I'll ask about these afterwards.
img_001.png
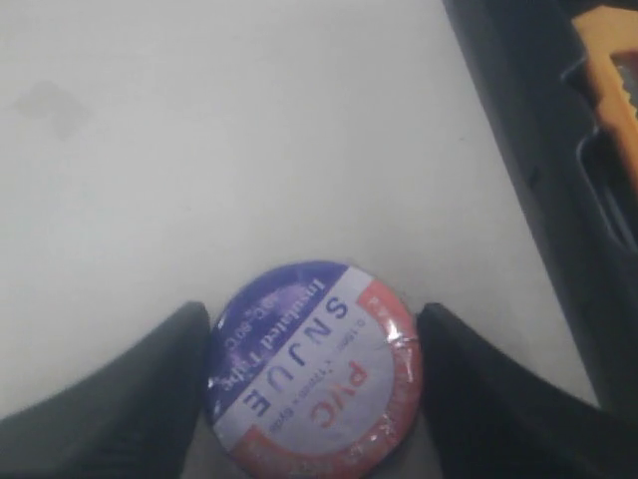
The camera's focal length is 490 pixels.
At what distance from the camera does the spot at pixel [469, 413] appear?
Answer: Roughly 0.096 m.
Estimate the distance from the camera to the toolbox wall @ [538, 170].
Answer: I'd estimate 0.142 m.
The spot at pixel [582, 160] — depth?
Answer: About 0.136 m.
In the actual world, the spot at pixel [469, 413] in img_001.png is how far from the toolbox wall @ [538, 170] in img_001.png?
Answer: That's roughly 0.077 m.
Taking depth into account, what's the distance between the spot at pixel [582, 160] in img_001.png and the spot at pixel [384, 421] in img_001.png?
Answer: Around 0.104 m.
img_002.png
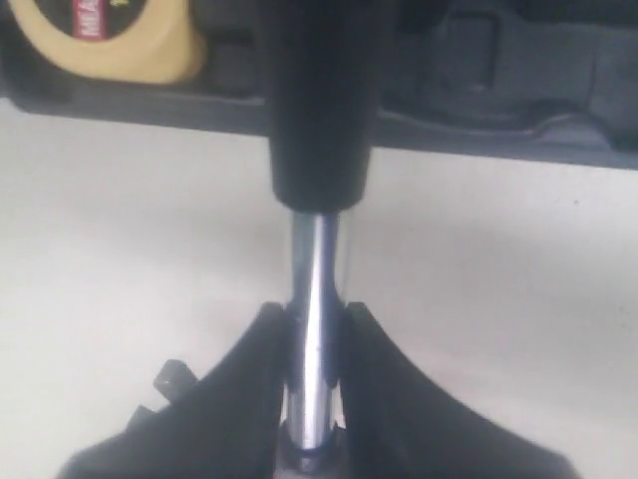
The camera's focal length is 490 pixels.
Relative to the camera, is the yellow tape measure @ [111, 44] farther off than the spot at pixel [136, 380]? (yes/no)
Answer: no
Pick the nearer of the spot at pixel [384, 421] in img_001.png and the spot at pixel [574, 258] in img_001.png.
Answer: Pretty sure it's the spot at pixel [384, 421] in img_001.png.
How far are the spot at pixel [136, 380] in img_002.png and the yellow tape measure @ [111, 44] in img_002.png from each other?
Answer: About 0.148 m.
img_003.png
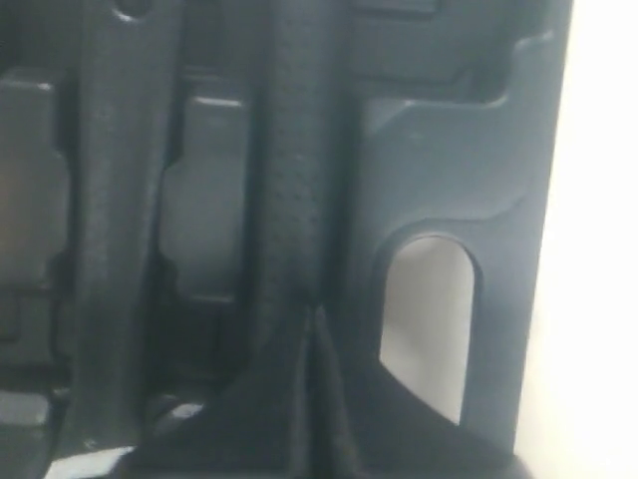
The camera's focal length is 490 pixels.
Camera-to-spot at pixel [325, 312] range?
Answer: 0.113 m.
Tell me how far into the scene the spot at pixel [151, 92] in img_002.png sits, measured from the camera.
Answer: 0.154 m, roughly.
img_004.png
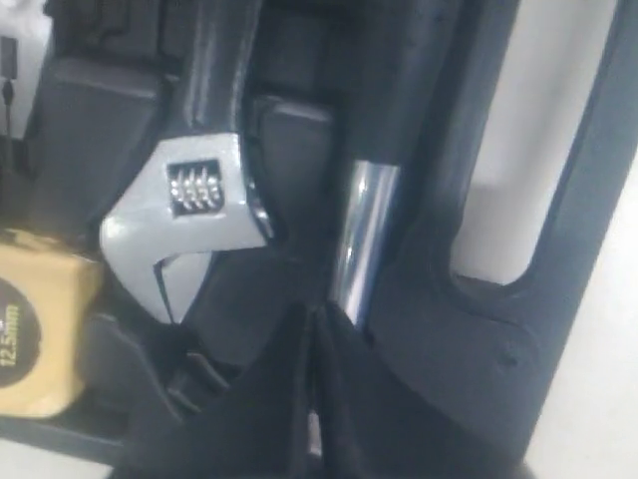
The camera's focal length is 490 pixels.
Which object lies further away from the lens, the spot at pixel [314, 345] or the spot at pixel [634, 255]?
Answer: My answer is the spot at pixel [634, 255].
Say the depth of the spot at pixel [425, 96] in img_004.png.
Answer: The spot at pixel [425, 96] in img_004.png sits about 0.118 m away.
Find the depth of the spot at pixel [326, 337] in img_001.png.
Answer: Approximately 0.113 m.
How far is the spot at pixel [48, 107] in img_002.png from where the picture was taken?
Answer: Maybe 0.168 m.
